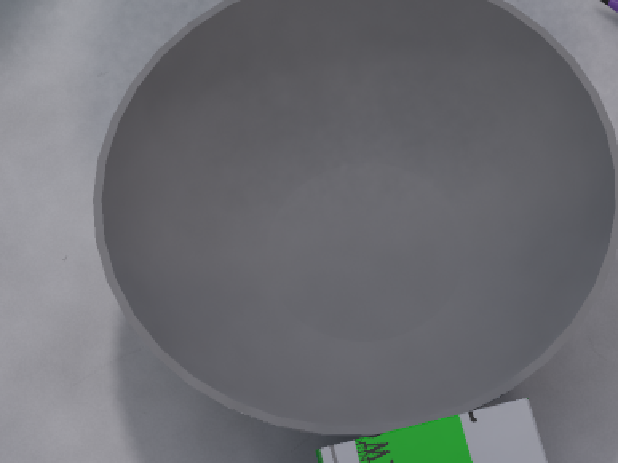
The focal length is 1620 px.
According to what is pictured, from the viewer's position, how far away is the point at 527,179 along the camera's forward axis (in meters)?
0.593

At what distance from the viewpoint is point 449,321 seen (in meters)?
0.583

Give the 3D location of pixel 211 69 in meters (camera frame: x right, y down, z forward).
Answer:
(-0.035, -0.059, 0.601)

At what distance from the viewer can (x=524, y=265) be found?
582mm

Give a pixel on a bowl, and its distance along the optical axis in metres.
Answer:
(358, 200), 0.609 metres

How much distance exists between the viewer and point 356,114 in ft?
2.031

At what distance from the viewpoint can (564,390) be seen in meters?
0.573

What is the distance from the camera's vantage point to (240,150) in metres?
0.612

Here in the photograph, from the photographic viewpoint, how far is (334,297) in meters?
0.591

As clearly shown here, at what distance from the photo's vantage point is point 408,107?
24.25 inches

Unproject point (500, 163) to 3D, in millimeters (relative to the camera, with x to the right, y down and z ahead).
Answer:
(71, -25, 602)

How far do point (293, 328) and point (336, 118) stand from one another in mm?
86
